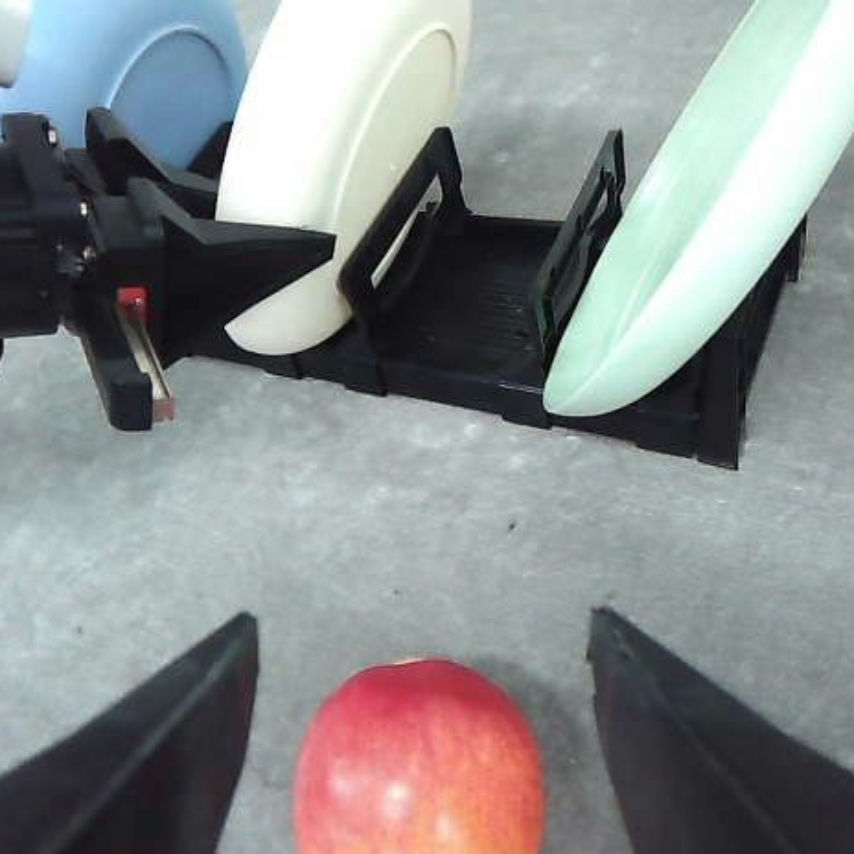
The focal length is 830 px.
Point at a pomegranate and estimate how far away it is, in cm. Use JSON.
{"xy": [418, 772], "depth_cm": 23.0}
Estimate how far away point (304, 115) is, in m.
0.284
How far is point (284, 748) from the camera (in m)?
0.322
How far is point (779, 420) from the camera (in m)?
0.341
